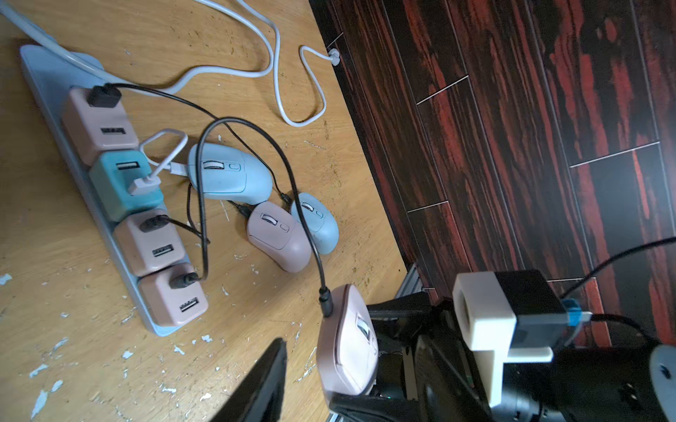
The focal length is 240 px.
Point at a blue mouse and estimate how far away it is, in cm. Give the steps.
Location: (322, 224)
Edge pixels: (308, 194), (333, 249)
Size in the image = sqrt((333 - 308)^2 + (249 - 194)^2) = 60 px
Real size: about 9.6 cm
Distance from the camera = focal length * real size / size in the image = 240 * 9.6 / 60 = 38.4 cm
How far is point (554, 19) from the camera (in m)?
0.40
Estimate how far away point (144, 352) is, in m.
0.20
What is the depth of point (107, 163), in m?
0.16
